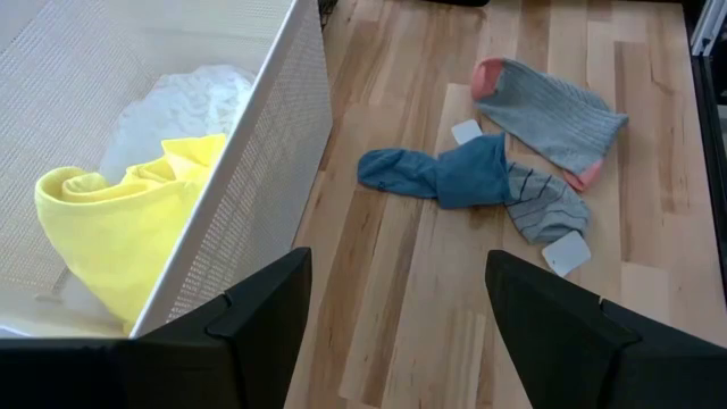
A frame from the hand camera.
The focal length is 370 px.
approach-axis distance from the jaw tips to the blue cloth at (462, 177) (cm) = 31
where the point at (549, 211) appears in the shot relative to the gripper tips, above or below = above
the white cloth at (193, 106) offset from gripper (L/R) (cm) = 21 to the left
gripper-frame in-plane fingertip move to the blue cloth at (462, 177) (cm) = 10 to the right, 6 down
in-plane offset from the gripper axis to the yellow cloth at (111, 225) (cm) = 21 to the left, 6 down
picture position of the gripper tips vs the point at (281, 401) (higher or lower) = higher
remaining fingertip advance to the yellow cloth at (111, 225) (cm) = 17
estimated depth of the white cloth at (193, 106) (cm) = 43
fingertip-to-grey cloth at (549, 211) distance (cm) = 36
